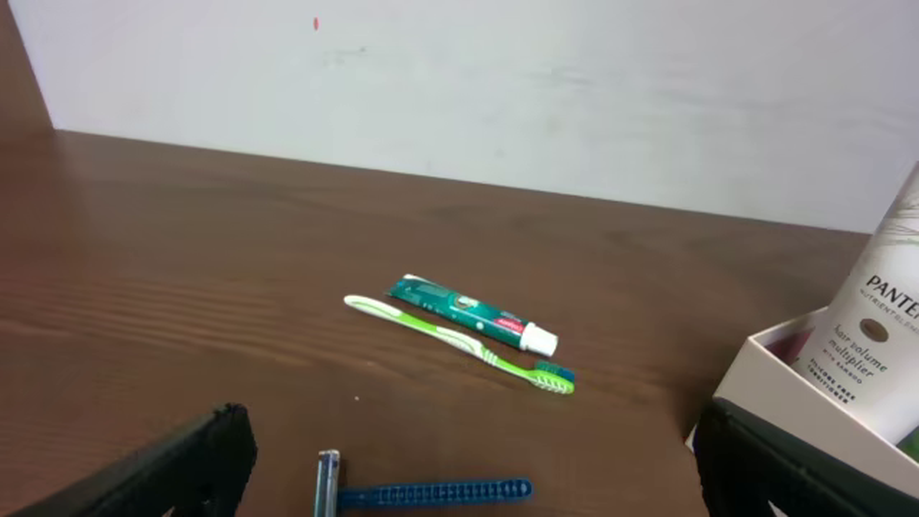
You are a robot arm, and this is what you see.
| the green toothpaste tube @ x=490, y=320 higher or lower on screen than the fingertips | higher |
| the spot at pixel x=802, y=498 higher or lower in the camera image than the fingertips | lower |
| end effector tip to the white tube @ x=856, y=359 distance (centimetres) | 22.0 |
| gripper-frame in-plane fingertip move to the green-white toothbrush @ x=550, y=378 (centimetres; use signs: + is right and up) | 6.1, -14.4 |
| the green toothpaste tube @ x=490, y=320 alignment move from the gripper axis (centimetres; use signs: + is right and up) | 2.1, -12.5 |
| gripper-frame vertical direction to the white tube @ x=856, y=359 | down |
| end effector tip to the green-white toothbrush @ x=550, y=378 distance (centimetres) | 24.1 |
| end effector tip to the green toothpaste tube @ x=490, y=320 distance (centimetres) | 25.9 |
